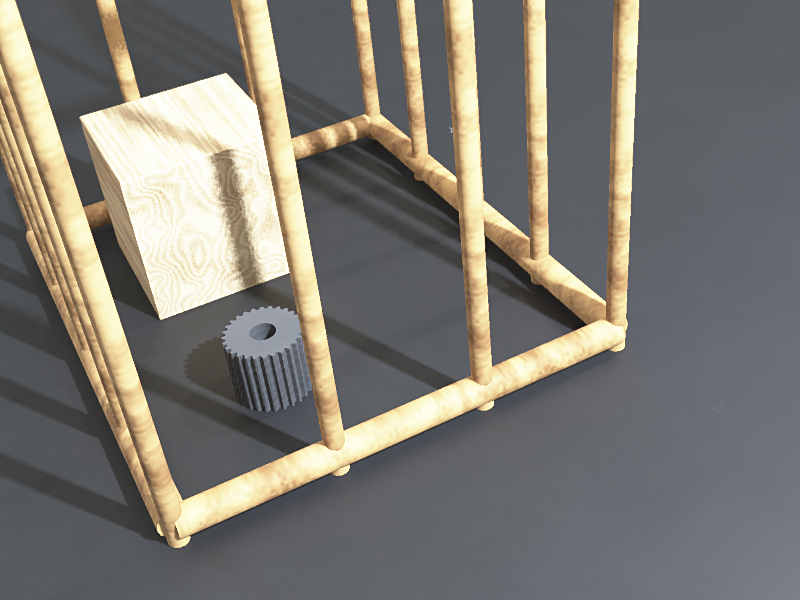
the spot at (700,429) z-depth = 325 mm.
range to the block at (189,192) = 373 mm.
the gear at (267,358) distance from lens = 337 mm.
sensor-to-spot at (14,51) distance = 215 mm.
